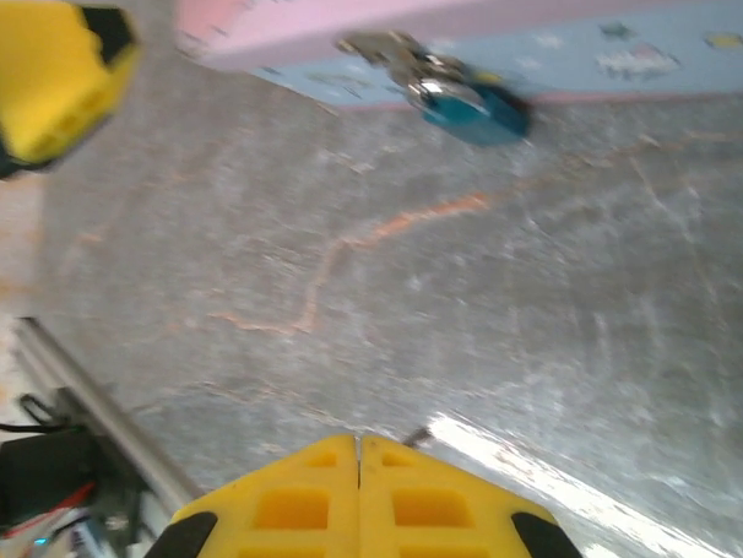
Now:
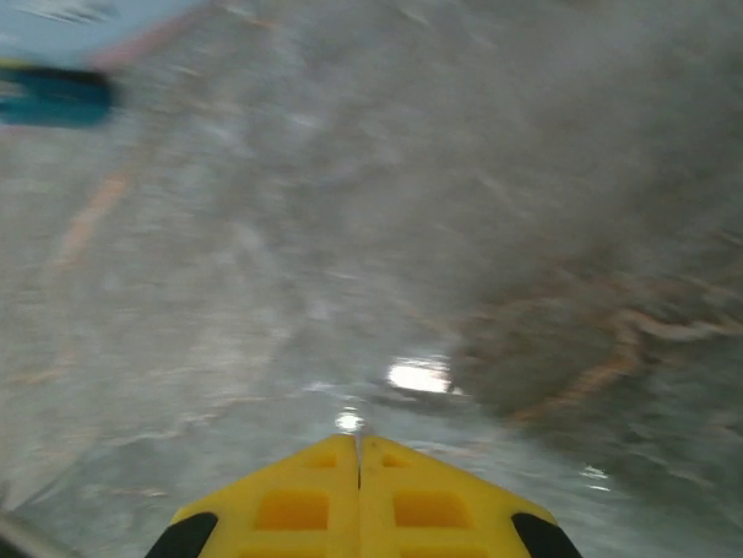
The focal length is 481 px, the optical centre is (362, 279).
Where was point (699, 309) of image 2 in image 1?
out of view
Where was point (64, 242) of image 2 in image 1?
[367, 226]
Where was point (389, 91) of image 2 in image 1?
out of view
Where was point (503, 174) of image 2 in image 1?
out of view
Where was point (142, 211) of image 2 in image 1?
[498, 238]
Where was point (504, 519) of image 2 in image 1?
on the gripper
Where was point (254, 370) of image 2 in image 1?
[573, 429]
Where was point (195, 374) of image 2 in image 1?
[483, 402]
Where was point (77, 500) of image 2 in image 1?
[240, 447]
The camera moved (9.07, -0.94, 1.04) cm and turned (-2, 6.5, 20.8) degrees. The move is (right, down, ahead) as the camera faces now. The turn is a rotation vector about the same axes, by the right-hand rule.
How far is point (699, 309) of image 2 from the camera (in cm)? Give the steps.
In image 1: out of view, so can't triangulate
Estimated depth ~ 7.5 cm
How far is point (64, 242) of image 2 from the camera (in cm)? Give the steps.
In image 1: (367, 226)
Lens distortion: small
With the camera's turn undone = (367, 226) rotated by (2, -6.5, -20.8) degrees = (291, 220)
Parallax in x = 291 - 64 = 227 px
Pixels from centre = 291 - 362 = -71 px
Depth = (focal length * move right - pixels from centre * move ahead) / parallax = (481 * 9.07 - (-71) * 1.04) / 227 = (4362.67 - (-73.84)) / 227 = 4436.51 / 227 = 19.5 cm
